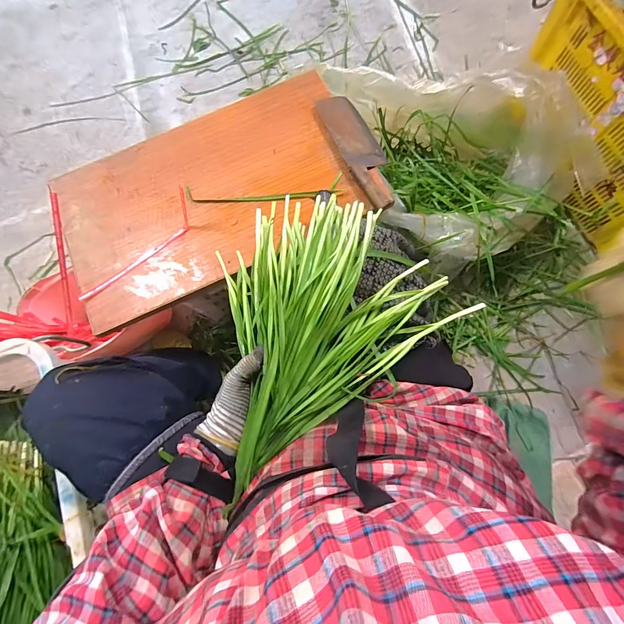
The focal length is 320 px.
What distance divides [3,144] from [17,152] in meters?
0.075

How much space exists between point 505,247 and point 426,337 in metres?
0.534

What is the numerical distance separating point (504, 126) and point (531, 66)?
0.171 meters

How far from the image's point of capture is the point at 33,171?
3.454ft

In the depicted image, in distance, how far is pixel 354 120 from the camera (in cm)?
66.9

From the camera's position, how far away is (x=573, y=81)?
0.802 meters

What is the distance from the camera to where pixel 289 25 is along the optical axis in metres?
1.170

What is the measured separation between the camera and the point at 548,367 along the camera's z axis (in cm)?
83.6

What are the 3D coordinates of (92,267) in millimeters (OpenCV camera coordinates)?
(-417, -84, 612)

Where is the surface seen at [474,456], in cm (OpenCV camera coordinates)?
(16.6, 14.8, 33.0)

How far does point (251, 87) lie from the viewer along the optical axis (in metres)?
1.090

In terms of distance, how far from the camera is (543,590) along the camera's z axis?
0.154 meters

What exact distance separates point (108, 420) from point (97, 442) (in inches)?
1.07

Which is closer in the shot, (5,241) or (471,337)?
(471,337)

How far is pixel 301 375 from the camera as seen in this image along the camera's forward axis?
35.8 cm

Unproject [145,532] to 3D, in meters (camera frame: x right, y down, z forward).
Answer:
(-0.148, 0.196, 0.286)

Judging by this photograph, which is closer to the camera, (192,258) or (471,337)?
(192,258)

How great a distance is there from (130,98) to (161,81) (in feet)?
0.404

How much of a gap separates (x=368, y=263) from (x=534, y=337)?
2.282 ft

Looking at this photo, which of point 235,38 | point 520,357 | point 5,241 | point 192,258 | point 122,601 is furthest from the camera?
point 235,38

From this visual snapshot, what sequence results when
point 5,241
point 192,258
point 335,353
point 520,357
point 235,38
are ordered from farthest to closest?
point 235,38 > point 5,241 > point 520,357 > point 192,258 > point 335,353

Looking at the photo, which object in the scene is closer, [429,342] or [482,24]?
[429,342]

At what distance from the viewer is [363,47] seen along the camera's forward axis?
1.138 meters
